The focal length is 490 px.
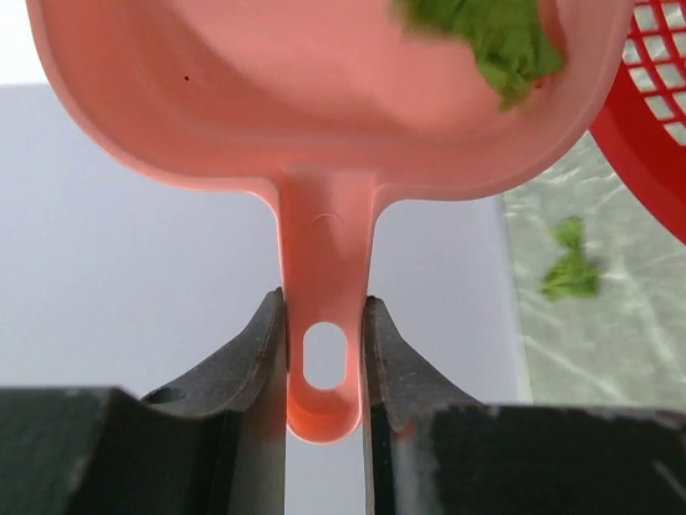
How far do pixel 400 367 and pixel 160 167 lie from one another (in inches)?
3.25

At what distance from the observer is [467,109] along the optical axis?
5.69 inches

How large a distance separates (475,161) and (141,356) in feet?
1.799

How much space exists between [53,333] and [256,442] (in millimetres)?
585

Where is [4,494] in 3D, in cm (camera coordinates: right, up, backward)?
(-2.1, -1.5, -3.1)

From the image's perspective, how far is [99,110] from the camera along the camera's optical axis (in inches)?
5.00

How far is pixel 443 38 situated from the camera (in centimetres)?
13.9

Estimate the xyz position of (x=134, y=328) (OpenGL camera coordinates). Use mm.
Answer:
(-249, -85, -587)

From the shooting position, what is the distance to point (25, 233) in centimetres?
56.7

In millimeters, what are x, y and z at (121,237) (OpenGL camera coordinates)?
(-265, 24, -589)

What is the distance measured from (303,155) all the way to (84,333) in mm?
537

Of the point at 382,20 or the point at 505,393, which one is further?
the point at 505,393

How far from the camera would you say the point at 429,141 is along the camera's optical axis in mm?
148

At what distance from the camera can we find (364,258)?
5.39 inches

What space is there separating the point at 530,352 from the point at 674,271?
0.852ft

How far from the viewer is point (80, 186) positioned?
1.906ft

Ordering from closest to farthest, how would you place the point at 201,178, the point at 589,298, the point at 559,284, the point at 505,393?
the point at 201,178, the point at 589,298, the point at 559,284, the point at 505,393

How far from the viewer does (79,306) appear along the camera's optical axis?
0.577 meters

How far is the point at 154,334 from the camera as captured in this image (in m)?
0.590

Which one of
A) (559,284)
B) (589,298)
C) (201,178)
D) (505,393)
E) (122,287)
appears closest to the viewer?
(201,178)

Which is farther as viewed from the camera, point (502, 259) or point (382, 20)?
point (502, 259)

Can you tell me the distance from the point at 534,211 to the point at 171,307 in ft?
1.479

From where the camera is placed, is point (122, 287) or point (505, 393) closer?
point (122, 287)
